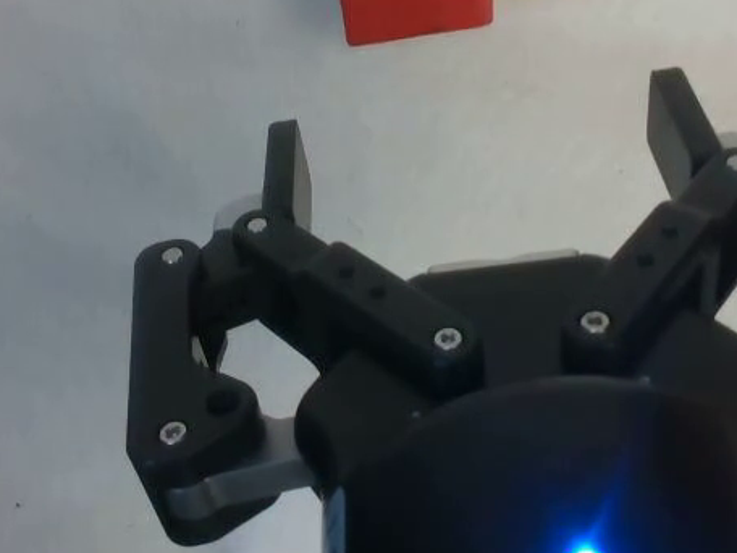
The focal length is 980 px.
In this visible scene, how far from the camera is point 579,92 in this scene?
40.2 cm

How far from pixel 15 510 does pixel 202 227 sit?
0.247m

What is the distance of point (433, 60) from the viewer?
1.272 feet

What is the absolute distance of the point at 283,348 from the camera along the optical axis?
493 millimetres

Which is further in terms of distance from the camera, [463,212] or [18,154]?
[463,212]

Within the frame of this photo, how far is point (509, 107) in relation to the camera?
1.329 feet

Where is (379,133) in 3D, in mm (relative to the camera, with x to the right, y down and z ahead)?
(4, -60, 410)

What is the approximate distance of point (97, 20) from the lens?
367 mm

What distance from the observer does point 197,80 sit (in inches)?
15.23

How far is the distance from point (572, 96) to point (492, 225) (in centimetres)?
7.3

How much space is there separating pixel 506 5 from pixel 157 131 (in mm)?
149

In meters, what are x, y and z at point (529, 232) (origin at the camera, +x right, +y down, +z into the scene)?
(0.074, -0.020, 0.453)

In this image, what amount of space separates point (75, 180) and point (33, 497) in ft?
0.774

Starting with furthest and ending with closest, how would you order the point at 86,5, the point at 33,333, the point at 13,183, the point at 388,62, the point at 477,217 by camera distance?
the point at 33,333, the point at 477,217, the point at 13,183, the point at 388,62, the point at 86,5

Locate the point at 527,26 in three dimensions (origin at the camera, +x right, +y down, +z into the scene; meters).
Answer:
(0.061, -0.097, 0.380)

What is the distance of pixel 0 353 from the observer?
1.594ft

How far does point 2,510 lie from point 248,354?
7.71 inches

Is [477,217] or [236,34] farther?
[477,217]

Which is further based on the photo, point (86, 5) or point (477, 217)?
point (477, 217)

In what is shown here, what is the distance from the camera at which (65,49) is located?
14.74 inches

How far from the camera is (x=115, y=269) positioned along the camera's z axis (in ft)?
1.486

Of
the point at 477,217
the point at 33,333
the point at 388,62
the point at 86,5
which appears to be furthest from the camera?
the point at 33,333

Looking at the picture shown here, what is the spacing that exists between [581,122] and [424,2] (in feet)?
0.405
